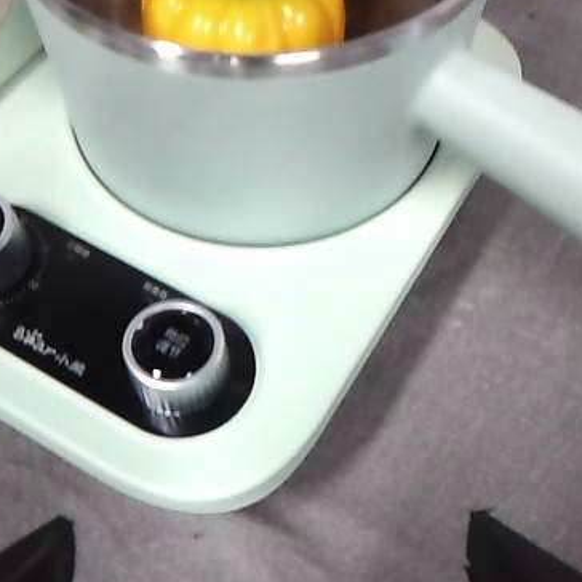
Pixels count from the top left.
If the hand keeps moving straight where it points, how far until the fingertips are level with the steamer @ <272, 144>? around 12.7 cm
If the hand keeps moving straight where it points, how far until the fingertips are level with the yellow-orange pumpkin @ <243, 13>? around 17.9 cm
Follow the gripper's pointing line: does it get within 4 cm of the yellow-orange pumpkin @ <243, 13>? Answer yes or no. no
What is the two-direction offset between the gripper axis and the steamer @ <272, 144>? right by 0.1 cm, up by 5.5 cm
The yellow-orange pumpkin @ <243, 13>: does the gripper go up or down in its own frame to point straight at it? up
